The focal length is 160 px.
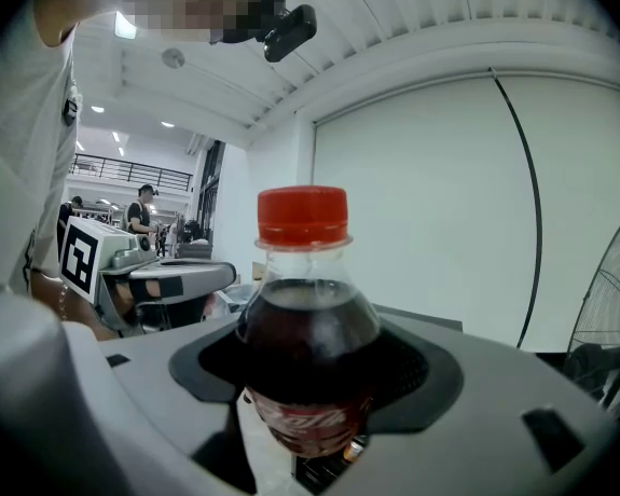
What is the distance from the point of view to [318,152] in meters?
1.476

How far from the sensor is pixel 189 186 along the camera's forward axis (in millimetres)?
5485

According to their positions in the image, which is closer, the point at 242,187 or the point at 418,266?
the point at 418,266

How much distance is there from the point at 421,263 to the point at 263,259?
4.835ft

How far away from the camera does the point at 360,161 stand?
3.924ft

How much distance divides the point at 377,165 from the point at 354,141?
0.340m

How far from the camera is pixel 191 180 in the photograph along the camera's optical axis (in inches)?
216.80

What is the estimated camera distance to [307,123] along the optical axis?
143.8 centimetres

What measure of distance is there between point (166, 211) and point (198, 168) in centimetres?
217.7

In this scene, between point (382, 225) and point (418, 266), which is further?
point (382, 225)

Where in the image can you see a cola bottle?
(304,327)

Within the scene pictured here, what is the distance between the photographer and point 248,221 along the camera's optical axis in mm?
1998

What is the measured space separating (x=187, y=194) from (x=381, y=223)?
7241 mm

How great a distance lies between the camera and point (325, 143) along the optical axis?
1424 millimetres

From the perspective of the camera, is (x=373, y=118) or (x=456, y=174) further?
(x=373, y=118)

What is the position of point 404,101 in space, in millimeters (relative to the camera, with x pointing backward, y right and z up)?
(-888, 757, 1138)

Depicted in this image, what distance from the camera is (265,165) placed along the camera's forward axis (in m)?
1.759

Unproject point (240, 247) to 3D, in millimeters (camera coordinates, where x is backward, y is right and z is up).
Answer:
(-2124, -939, -1)
